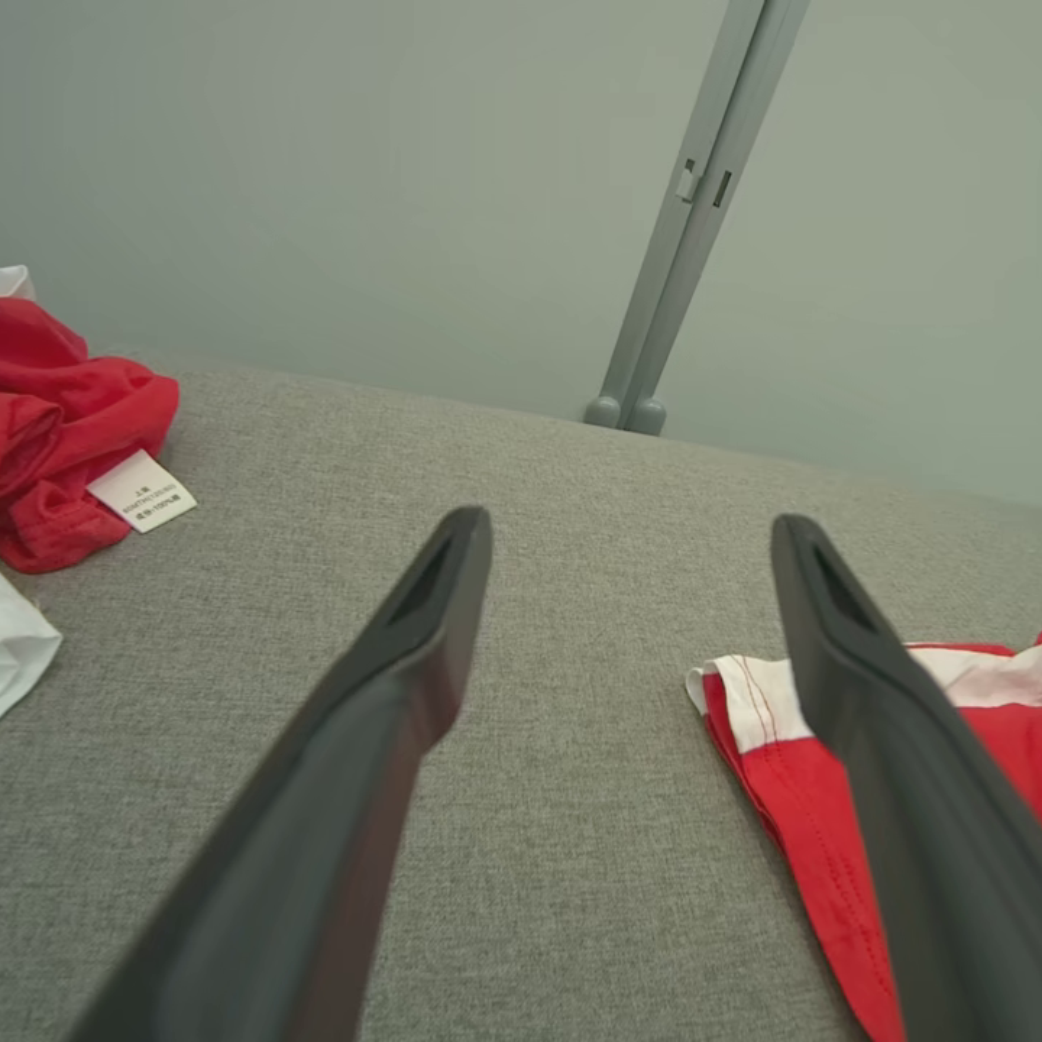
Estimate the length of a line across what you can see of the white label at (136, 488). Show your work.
Actual span ≈ 2.8 cm
Edges: (115, 467), (168, 520)
Span in the image = √((168 − 115)² + (520 − 467)²) = 75 px
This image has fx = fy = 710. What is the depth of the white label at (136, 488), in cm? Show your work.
Distance from the camera = focal length × actual span / span in the image = 710 × 2.8 / 75 = 26.5 cm
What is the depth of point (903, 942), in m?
0.068
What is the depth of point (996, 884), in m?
0.061
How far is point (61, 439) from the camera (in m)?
0.227
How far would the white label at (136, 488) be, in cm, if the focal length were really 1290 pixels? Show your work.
Distance from the camera = focal length × actual span / span in the image = 1290 × 2.8 / 75 = 48.2 cm
